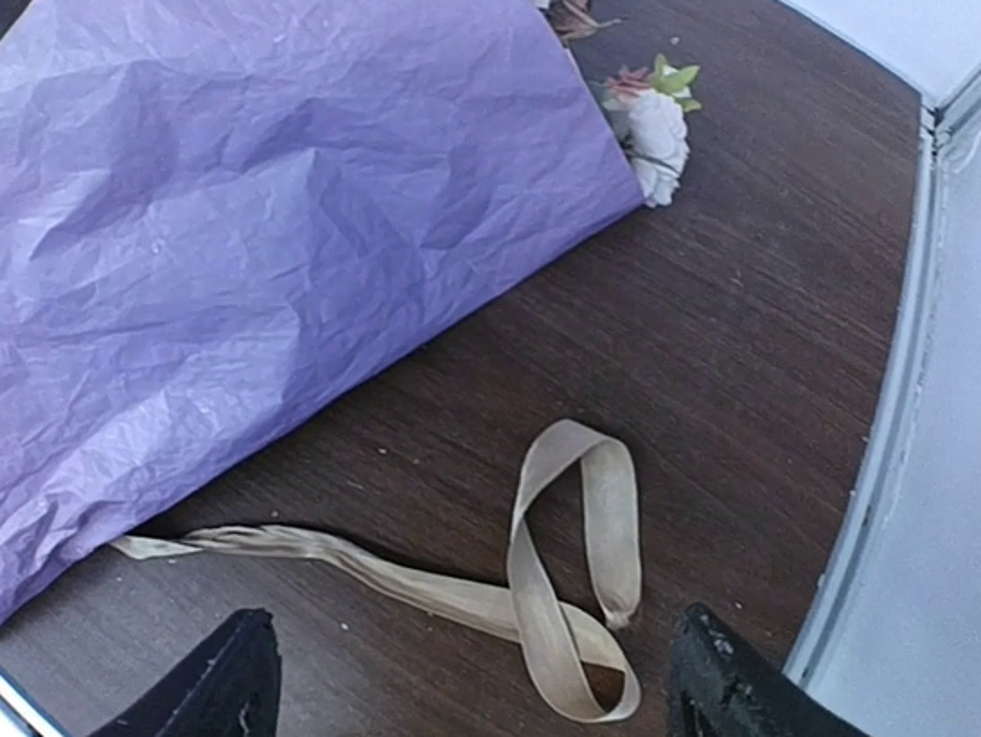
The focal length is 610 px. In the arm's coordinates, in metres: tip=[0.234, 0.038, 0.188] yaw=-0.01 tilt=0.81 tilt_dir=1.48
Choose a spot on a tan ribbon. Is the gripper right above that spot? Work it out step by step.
Tan ribbon: at (557, 635)
Going straight down, the gripper lands at: (442, 592)
Error right in the picture ≈ 0.052 m
Error up in the picture ≈ -0.022 m
Picture right, in the arm's axes = (cos(yaw), sin(yaw)) = (cos(-0.01), sin(-0.01)) = (1.000, -0.010)
Picture up, in the arm's axes = (-sin(yaw), cos(yaw)) = (0.010, 1.000)
Move = error right × picture right + error up × picture up = 0.052 × (1.000, -0.010) + (-0.022) × (0.010, 1.000) = (0.052, -0.023) m
Target = tip + move = (0.234, 0.038) + (0.052, -0.023) = (0.286, 0.015) m
Length of the move = √(0.052² + (-0.023)²) = 0.057 m
Lined up (within 0.02 m)? 0.057 ≥ 0.02, so no
